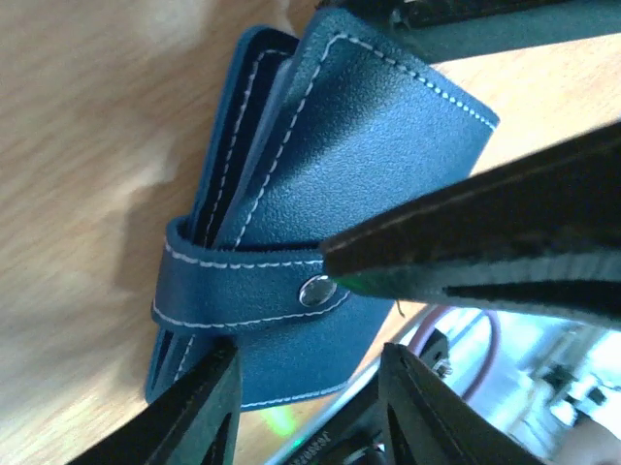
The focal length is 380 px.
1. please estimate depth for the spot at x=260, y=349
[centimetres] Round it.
around 9 cm
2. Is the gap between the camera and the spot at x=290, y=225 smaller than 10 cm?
yes
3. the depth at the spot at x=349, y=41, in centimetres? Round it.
around 6 cm
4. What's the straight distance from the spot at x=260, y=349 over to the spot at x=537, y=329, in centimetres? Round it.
around 47 cm
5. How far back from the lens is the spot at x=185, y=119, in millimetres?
around 74 mm
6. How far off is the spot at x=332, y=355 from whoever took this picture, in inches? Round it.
around 4 in
